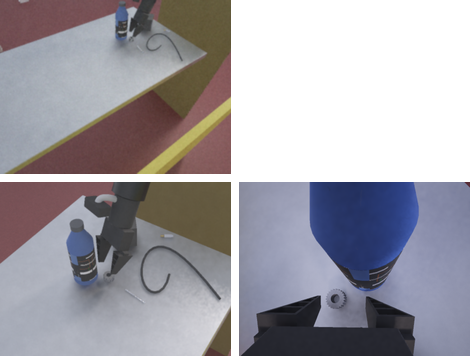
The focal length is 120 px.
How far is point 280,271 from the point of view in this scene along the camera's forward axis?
203mm

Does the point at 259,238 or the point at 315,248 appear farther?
the point at 259,238

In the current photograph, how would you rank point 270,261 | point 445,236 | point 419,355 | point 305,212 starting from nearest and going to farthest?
point 419,355 < point 445,236 < point 270,261 < point 305,212

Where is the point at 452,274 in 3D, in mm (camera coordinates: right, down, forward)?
(137, 7, 167)

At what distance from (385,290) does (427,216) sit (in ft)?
0.47

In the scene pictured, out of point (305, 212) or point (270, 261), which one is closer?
point (270, 261)

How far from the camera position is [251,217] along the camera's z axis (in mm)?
250

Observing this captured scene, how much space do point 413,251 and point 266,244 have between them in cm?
26.0

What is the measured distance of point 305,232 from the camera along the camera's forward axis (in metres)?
0.22

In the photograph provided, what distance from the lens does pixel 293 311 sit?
9.9cm

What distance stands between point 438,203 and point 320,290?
244 mm

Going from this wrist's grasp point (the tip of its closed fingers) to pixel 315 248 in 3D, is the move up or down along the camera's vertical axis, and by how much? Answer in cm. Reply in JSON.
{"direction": "up", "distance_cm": 7.8}

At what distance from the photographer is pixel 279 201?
0.835ft

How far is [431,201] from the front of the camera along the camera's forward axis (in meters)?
0.21

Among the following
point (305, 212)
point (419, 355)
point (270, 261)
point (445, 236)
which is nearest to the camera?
point (419, 355)

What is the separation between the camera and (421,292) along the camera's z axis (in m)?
0.17

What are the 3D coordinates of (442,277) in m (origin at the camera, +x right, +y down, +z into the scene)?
(0.123, 0.012, 0.167)

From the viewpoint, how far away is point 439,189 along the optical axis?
0.695ft

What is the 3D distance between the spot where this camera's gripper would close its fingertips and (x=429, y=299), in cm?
11.6

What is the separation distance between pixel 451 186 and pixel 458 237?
10.2 cm

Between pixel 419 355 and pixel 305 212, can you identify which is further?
pixel 305 212

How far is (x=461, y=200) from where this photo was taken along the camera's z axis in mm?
199

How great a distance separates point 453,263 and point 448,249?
22 mm

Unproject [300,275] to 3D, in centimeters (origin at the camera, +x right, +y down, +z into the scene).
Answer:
(-8.9, 1.0, 19.6)

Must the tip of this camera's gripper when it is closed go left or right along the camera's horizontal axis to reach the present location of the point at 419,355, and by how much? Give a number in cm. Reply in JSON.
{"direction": "right", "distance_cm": 9.3}

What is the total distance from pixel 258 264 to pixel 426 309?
0.28 metres

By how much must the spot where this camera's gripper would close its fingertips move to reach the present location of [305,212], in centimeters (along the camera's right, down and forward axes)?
(-8.2, -15.3, 8.8)
